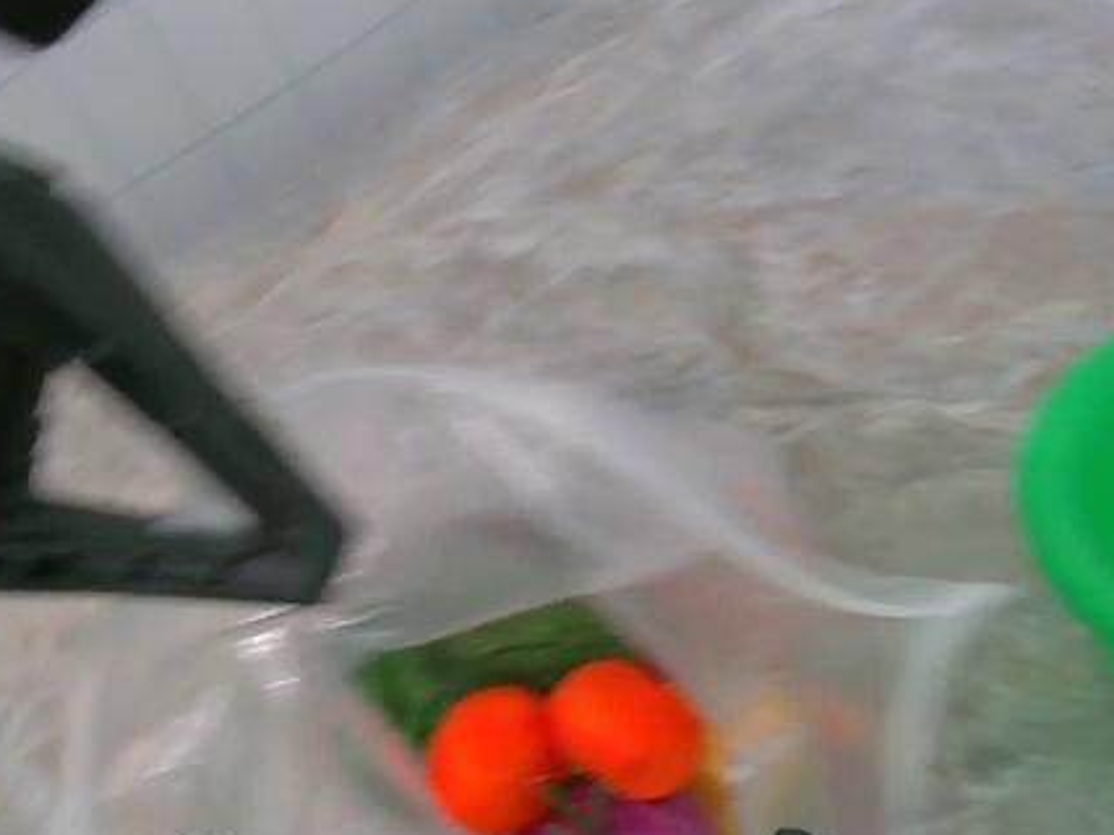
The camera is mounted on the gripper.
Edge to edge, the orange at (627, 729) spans 1.2 inches.
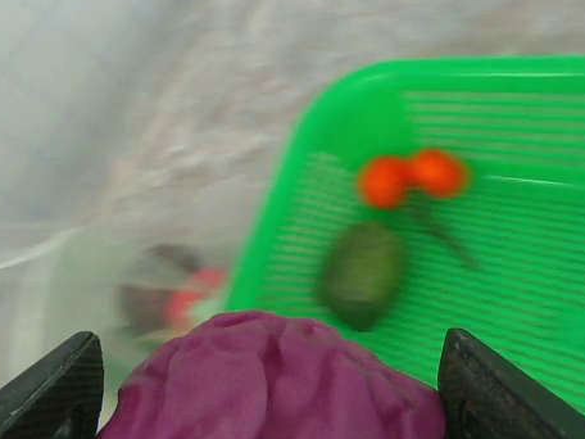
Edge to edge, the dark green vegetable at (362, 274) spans 2.0 inches.
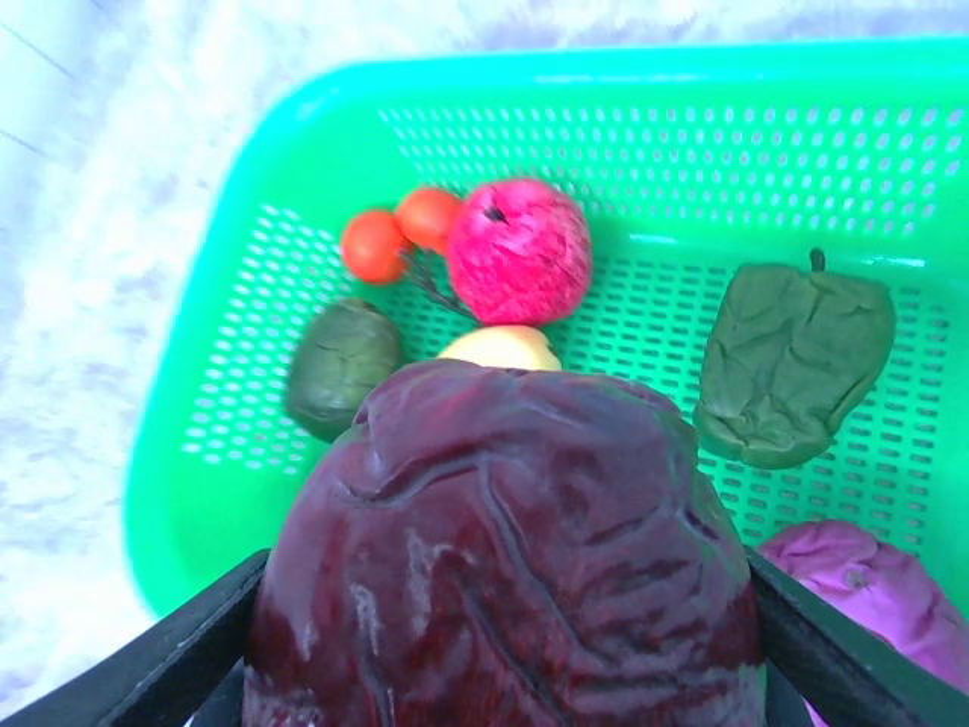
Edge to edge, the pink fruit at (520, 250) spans 2.6 inches.
